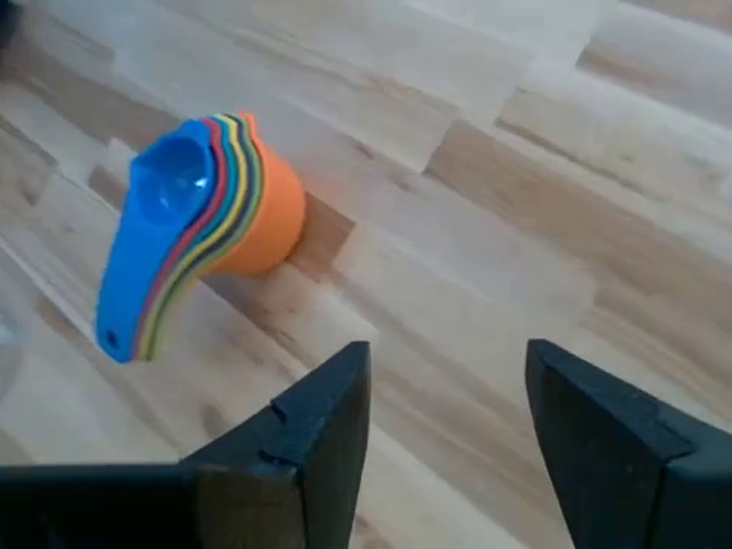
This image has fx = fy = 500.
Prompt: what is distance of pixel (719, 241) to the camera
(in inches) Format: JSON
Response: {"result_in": 9}

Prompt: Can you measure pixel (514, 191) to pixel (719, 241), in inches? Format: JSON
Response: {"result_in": 4}

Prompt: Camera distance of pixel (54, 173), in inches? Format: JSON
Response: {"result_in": 17}

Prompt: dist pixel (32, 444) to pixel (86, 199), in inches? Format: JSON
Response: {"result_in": 7}

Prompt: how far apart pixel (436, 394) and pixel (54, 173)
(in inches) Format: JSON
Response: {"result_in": 15}

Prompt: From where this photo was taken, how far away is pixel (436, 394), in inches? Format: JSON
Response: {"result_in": 10}

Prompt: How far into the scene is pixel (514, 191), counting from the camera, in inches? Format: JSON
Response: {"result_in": 10}

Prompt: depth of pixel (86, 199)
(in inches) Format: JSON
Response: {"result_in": 16}

